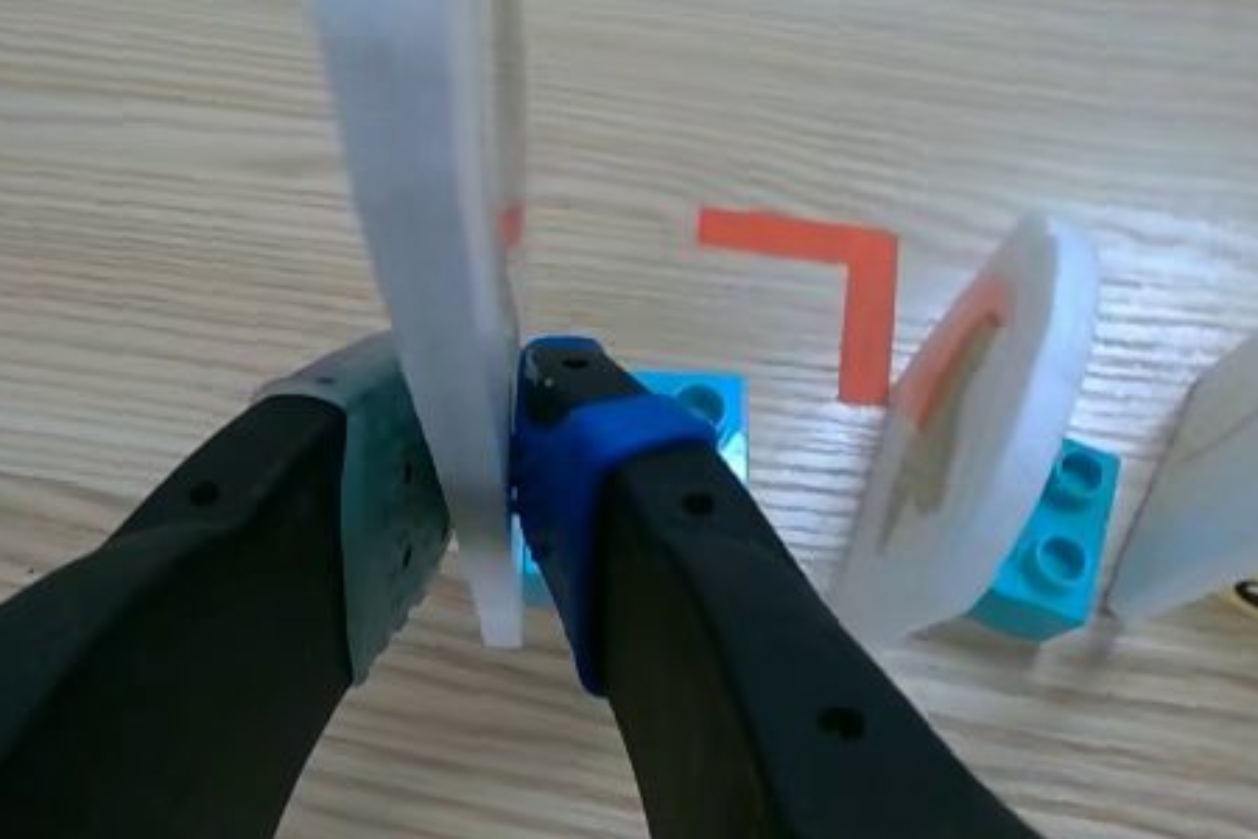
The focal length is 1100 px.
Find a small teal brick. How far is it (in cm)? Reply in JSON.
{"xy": [1038, 599], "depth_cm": 17.4}
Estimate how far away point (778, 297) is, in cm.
22.9
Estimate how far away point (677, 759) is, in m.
0.081
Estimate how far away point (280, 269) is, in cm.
23.6
